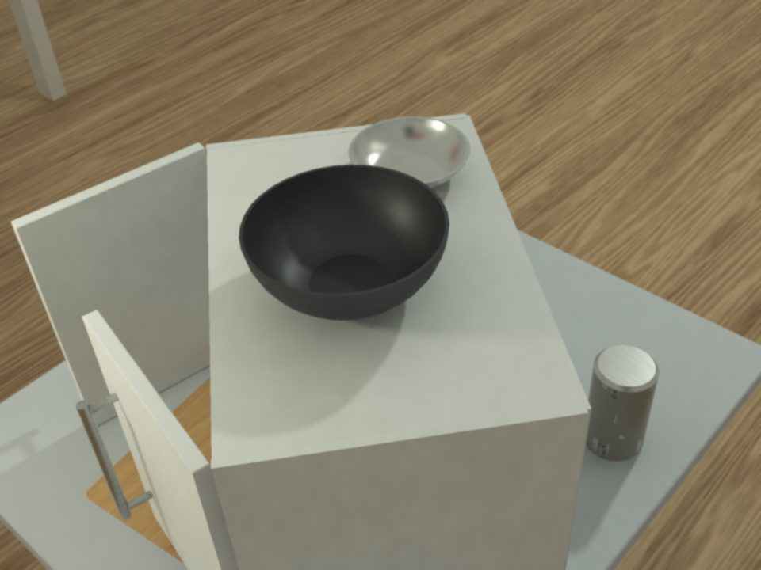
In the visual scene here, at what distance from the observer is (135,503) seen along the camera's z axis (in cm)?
91.5

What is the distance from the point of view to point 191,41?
309.4cm

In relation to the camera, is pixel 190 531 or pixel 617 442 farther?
pixel 617 442

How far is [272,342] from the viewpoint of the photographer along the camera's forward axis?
76.0 centimetres

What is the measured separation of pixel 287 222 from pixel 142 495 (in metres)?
0.318

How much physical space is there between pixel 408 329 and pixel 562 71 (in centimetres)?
224.4

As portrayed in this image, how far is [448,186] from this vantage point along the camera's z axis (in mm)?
908

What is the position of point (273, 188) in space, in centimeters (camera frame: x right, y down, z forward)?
(-9.2, -8.4, 80.9)

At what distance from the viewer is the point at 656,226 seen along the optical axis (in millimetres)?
2264

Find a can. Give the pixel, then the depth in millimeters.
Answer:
[621, 401], 953 millimeters

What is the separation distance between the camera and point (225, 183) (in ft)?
3.049

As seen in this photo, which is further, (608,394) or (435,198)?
(608,394)

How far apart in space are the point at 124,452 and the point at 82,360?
12.0 cm

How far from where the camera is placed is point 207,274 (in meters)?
1.075

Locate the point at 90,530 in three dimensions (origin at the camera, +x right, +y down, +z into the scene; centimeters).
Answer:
(-30.7, 26.0, 98.9)

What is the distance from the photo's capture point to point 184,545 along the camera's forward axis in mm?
887

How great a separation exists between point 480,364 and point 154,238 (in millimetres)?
434

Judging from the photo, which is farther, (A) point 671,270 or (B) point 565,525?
(A) point 671,270
